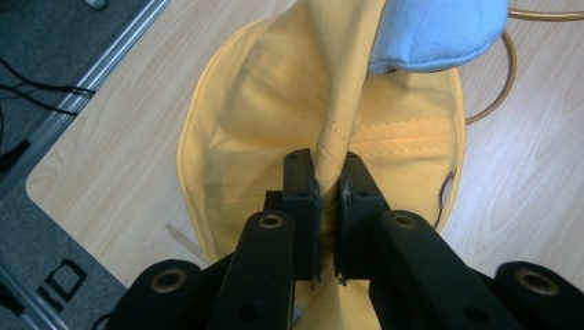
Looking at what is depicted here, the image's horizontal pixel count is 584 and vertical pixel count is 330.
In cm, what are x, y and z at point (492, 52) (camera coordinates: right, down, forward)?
(23.0, -12.7, 33.6)

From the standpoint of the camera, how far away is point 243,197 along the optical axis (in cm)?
14.0

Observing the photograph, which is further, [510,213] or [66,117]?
[66,117]

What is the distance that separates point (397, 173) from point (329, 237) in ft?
0.180

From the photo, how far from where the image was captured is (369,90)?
5.05 inches

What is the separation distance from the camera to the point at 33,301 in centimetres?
96.8

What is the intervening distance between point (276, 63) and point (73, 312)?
46.38 inches

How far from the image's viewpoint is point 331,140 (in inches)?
3.71

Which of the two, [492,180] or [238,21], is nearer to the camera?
[492,180]

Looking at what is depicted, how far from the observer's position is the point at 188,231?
0.335 metres

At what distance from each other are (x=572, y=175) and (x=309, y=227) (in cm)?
35.6

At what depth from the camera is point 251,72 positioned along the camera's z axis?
0.158m

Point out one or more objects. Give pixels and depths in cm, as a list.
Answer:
- blue ear (434, 35): 8.9 cm

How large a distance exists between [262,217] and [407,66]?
63 mm

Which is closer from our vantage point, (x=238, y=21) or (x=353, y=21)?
(x=353, y=21)

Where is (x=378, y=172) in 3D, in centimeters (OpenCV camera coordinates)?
(3.8, 0.3, 13.0)

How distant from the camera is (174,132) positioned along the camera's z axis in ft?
1.184

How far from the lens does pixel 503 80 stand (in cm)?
32.9
